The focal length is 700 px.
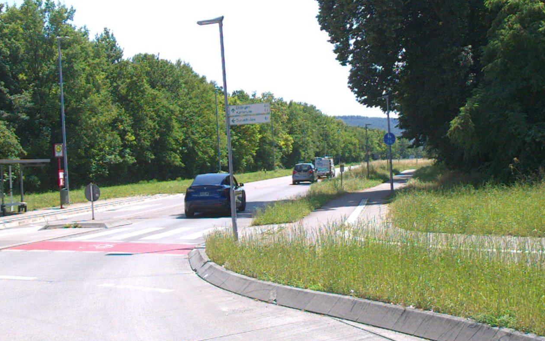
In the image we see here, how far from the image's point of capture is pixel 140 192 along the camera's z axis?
47300 mm

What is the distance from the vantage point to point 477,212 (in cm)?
1709

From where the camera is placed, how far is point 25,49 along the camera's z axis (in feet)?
185

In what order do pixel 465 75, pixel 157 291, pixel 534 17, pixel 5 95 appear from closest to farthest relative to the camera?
pixel 157 291, pixel 534 17, pixel 465 75, pixel 5 95

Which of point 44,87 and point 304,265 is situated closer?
point 304,265

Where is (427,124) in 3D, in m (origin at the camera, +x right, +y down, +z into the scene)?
(8.64, -2.46, 38.94)

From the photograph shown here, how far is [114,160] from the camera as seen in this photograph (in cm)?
6838

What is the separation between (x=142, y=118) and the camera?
2895 inches

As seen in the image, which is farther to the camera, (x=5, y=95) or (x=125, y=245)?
(x=5, y=95)

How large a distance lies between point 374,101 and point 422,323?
105 feet

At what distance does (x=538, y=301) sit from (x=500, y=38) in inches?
910

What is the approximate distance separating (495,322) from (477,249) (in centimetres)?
314

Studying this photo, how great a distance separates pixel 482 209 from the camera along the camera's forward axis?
1704 centimetres

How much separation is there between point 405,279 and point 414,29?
3256 cm

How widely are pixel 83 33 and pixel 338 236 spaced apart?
54825 millimetres

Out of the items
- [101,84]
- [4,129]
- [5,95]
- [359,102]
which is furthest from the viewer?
[101,84]

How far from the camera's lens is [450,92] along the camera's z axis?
123 ft

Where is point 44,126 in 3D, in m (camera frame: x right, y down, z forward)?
(-18.72, -3.47, 57.72)

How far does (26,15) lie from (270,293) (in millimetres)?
53847

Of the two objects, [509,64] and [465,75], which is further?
[465,75]

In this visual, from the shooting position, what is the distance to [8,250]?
16.4m

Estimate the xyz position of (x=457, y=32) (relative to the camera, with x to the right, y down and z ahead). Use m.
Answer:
(9.44, -6.68, 35.66)

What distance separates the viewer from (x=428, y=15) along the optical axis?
37257 mm
